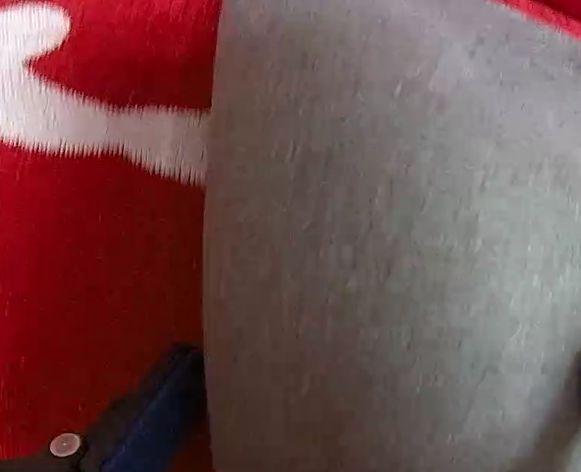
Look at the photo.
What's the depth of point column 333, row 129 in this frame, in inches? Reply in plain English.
It's 4.2 inches away.
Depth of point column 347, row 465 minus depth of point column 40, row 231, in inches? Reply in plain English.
My estimate is -1.3 inches.
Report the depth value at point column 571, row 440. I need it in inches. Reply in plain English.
Maybe 3.7 inches.
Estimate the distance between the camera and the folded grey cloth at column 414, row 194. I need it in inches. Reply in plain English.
The folded grey cloth at column 414, row 194 sits about 4.0 inches away.
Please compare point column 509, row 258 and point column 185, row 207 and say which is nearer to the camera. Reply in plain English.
Point column 509, row 258 is nearer.
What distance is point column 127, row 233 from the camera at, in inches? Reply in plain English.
It's roughly 5.0 inches from the lens.
